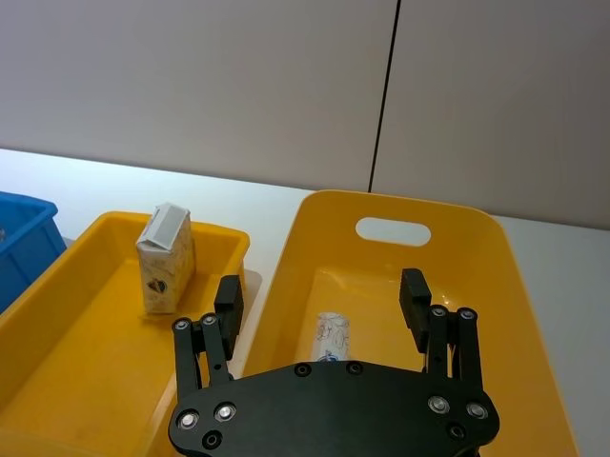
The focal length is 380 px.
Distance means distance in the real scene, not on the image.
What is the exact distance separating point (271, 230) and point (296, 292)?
141 mm

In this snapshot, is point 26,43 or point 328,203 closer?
point 328,203

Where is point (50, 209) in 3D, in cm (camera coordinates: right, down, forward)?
(-29.8, -2.1, 43.1)

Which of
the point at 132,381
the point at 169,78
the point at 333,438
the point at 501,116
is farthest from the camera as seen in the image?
the point at 169,78

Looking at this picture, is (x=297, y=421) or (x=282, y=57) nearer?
(x=297, y=421)

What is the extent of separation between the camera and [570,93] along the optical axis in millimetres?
433

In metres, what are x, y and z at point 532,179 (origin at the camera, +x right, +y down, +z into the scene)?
(0.317, -0.068, 0.521)

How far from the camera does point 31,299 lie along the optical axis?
0.339m

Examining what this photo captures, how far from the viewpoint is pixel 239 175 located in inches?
24.45

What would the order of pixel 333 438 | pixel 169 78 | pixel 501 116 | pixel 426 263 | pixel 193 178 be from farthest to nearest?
pixel 193 178
pixel 169 78
pixel 501 116
pixel 426 263
pixel 333 438

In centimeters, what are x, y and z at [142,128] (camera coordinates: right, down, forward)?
(-26.1, -15.9, 59.3)

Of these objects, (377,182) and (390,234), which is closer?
(390,234)

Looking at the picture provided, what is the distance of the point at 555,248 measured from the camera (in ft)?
1.715

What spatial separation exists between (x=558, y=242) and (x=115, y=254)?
59.6 centimetres

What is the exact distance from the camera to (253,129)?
0.560 metres

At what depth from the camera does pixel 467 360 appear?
0.459 ft

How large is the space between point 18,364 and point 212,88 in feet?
1.291

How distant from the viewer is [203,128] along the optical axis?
1.883ft

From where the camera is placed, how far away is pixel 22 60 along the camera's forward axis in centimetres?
54.6

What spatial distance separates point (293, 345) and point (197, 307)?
114 mm

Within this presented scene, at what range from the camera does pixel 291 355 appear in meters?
0.374

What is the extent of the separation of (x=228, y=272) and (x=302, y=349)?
11.2cm

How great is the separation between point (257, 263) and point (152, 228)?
0.516ft
